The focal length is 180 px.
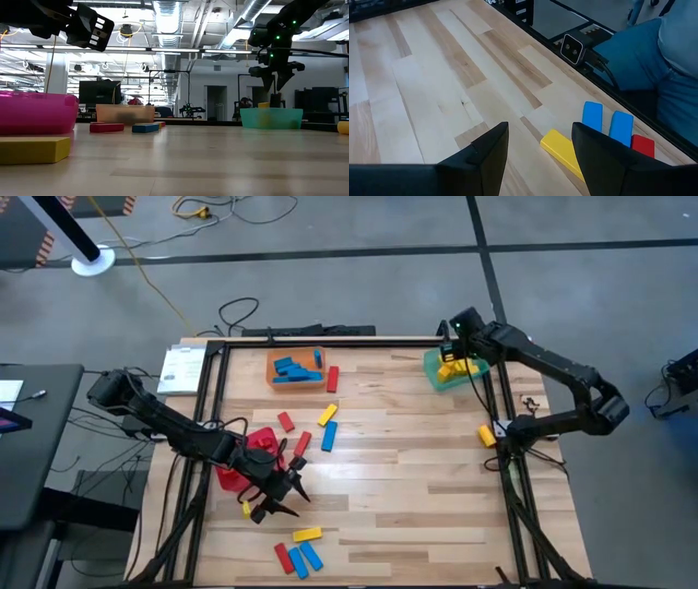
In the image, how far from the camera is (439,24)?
425 mm

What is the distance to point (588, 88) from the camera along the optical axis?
29.1 centimetres

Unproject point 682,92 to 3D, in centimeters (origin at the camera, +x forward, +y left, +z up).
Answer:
(55.3, -49.8, 2.2)

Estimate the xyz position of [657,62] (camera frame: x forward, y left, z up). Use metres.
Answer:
(0.635, -0.481, 0.136)

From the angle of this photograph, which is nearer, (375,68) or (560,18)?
(375,68)

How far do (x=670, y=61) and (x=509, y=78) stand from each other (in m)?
0.602

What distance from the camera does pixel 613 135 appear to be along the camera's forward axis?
0.223 meters

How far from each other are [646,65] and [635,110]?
1.654 feet

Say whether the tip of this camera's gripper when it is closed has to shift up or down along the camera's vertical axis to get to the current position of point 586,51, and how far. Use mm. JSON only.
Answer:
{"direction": "up", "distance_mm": 99}

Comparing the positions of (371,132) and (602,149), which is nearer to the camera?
(602,149)

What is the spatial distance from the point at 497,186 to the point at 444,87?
0.840 ft

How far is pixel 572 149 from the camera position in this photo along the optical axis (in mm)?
212

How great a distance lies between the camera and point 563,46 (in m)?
0.316

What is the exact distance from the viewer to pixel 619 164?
61 millimetres

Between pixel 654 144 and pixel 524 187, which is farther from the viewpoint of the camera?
pixel 654 144

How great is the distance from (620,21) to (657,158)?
217.9 centimetres

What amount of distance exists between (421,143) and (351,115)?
0.426 ft

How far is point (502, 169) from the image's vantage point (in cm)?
8.8

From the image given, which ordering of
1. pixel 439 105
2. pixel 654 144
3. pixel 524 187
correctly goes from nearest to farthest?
pixel 524 187
pixel 654 144
pixel 439 105

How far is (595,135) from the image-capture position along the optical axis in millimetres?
84

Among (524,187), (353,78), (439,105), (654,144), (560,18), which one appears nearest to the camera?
(524,187)

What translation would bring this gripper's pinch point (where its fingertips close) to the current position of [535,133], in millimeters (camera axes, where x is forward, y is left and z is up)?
(133, -4, -28)

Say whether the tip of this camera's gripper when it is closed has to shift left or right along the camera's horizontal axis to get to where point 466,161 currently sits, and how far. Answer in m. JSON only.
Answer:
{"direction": "left", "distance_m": 0.030}

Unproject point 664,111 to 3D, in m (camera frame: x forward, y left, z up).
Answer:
(0.569, -0.452, -0.040)

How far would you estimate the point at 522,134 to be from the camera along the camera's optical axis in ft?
0.792

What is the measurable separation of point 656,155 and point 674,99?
468mm

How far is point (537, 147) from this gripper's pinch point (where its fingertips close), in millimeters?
128
